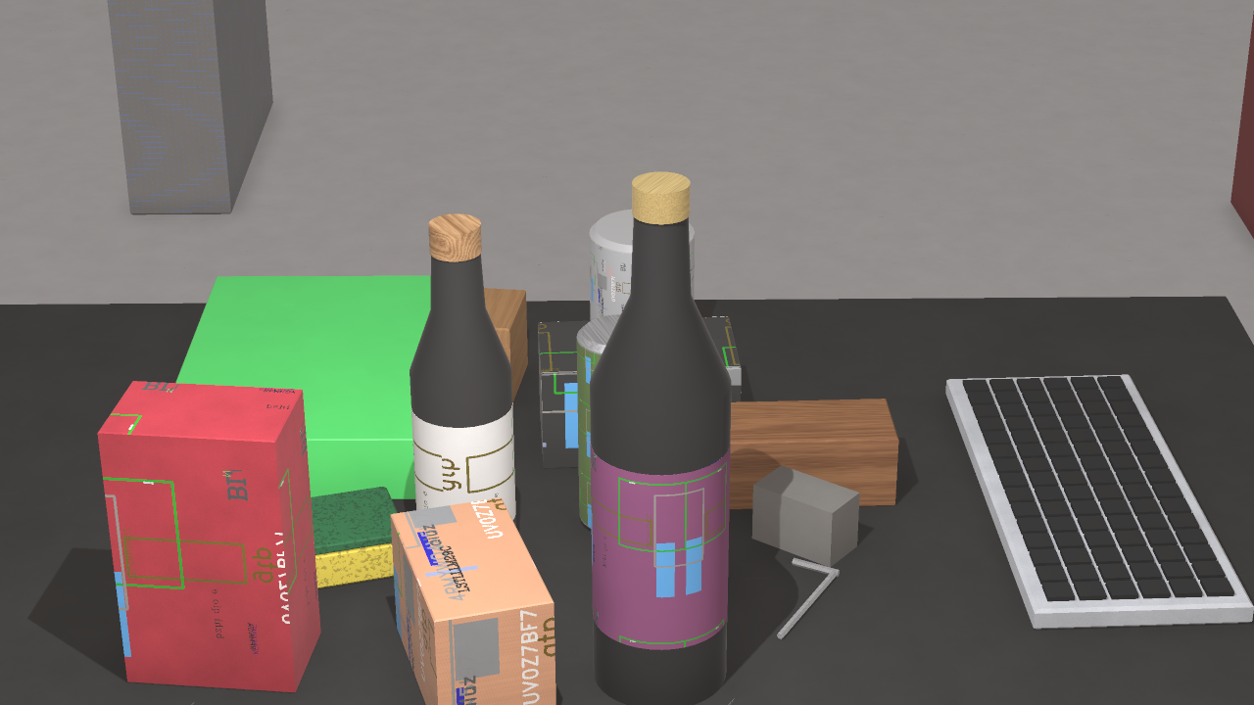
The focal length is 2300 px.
the bottle located at [660, 474]/the block located at [805, 515] farther from lens	the block
Euclidean the hex key located at [814, 595]–the bottle located at [660, 474]	0.7 ft
the spot at pixel [270, 496] camera depth	4.1 ft
the keyboard located at [1092, 505] distance from lens	4.8 ft
the spot at pixel [690, 414] depth	3.9 ft
